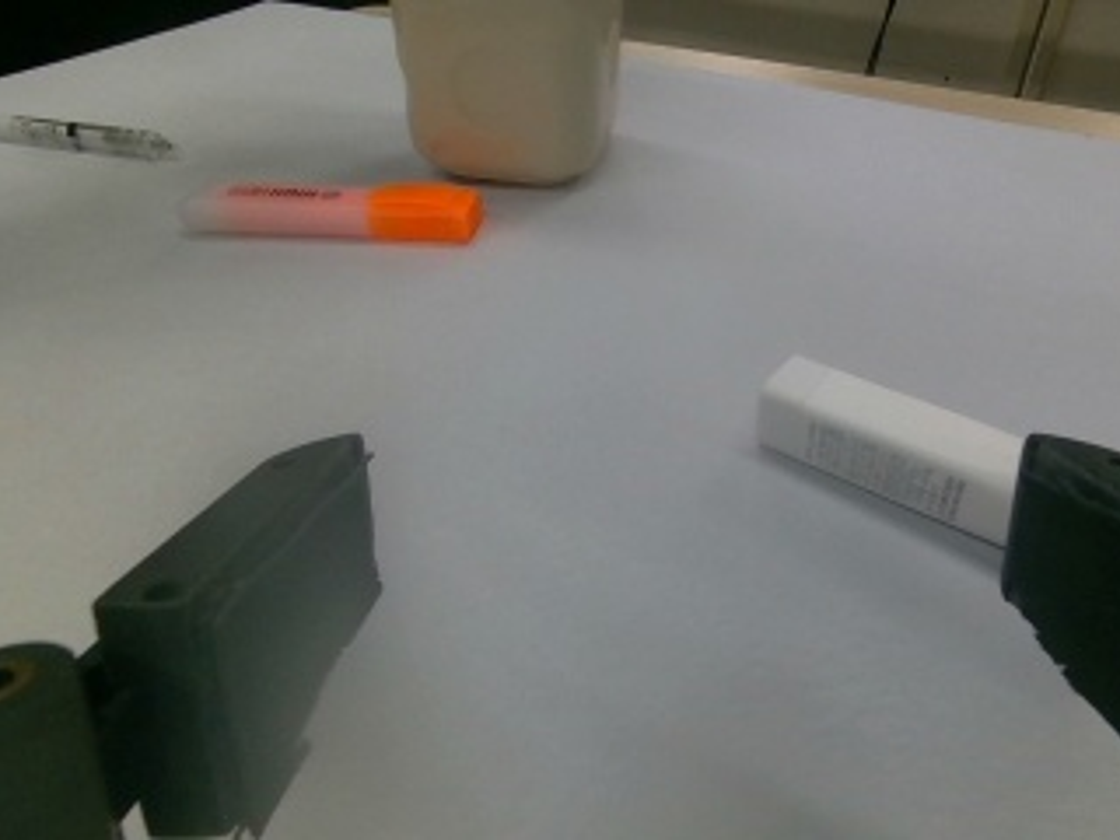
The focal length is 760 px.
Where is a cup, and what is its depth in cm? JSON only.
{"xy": [505, 61], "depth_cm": 27.8}
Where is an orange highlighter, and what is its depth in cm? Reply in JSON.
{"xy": [397, 211], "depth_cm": 28.9}
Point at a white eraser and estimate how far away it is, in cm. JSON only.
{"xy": [908, 449], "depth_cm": 17.3}
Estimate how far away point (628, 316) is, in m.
0.252
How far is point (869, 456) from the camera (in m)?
0.181
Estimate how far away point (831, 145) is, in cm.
35.0
